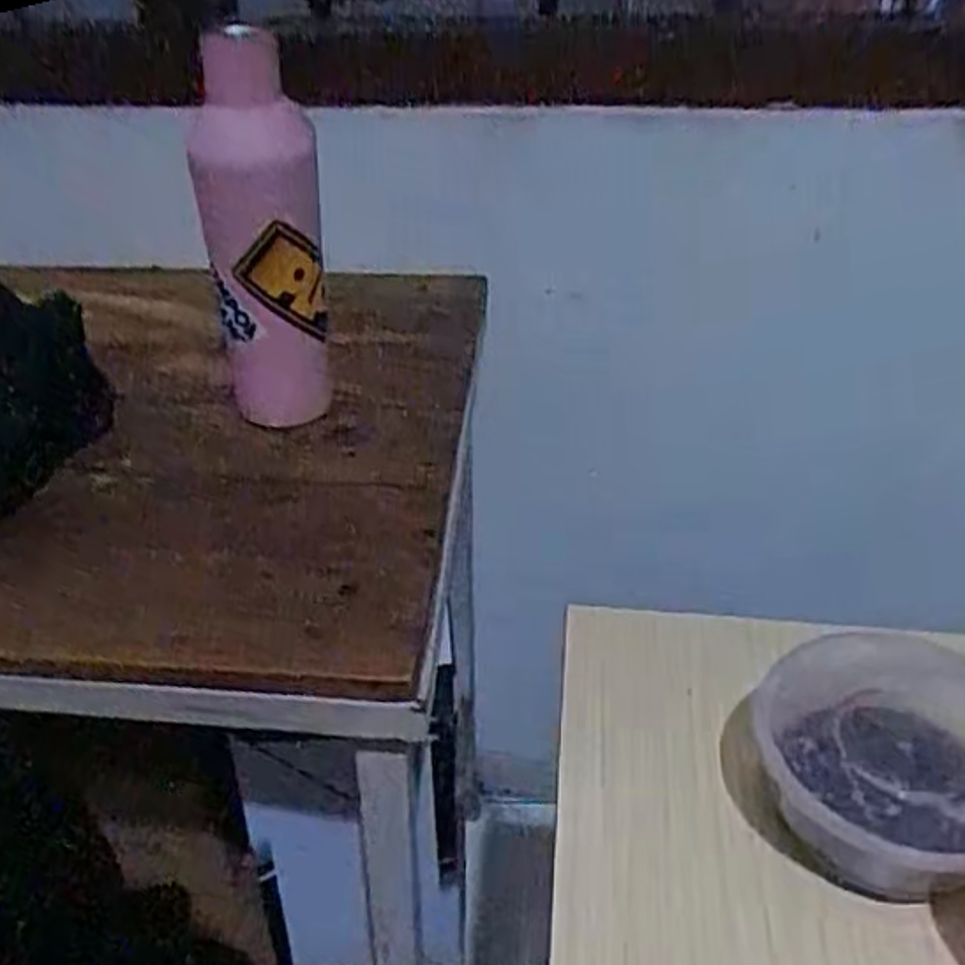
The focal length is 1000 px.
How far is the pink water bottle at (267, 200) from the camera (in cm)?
65.2
